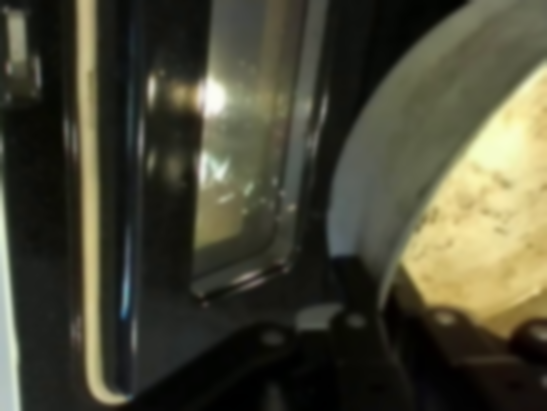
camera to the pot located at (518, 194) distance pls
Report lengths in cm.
22.3
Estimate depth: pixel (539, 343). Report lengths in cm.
11.6
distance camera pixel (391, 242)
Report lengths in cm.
14.6
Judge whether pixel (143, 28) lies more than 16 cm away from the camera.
Yes
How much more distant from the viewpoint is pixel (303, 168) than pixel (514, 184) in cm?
34.8
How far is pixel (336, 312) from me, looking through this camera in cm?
13.2
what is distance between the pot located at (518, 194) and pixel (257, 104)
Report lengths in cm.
35.8
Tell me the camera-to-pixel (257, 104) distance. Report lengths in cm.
55.3
